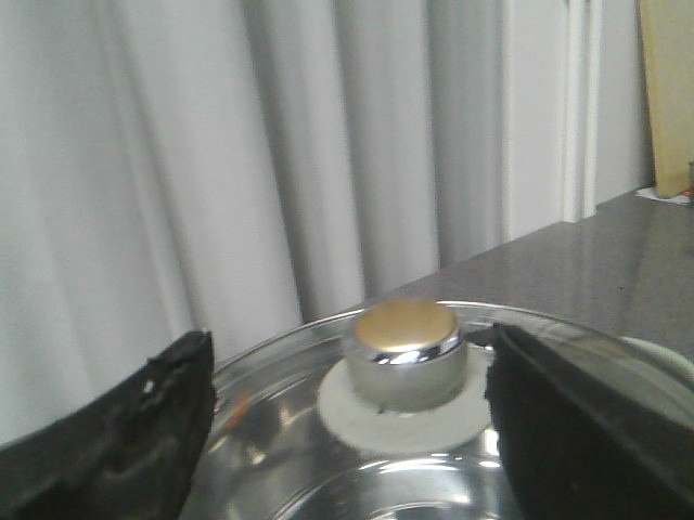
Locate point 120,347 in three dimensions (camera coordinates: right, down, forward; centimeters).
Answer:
(-22.2, 10.7, 52.7)

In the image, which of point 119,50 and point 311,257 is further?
point 311,257

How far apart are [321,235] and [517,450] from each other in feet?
1.883

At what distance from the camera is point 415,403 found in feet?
0.643

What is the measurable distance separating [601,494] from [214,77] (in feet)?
1.700

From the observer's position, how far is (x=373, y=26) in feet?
2.097

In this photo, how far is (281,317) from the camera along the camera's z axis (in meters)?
0.625

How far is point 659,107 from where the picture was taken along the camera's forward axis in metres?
0.872

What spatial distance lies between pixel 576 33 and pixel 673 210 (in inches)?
12.63

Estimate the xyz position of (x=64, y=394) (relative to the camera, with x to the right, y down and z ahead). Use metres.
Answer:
(-0.268, 0.148, 0.511)

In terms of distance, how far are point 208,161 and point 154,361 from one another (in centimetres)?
47.8

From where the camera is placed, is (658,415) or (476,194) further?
(476,194)

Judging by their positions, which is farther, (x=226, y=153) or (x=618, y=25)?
(x=618, y=25)

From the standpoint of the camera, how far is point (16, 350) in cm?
48.0

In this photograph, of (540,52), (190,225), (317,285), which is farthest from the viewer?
(540,52)

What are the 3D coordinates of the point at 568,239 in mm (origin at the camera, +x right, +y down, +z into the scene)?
(325, 2, 790)

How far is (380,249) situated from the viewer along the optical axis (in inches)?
28.67

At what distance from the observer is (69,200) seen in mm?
473

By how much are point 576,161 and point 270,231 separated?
0.525 m

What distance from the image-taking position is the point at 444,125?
73.4 centimetres

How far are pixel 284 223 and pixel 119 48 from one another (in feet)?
0.800

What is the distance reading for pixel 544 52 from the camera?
0.778m

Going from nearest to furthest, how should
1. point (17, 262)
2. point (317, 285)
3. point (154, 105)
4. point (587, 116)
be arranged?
1. point (17, 262)
2. point (154, 105)
3. point (317, 285)
4. point (587, 116)
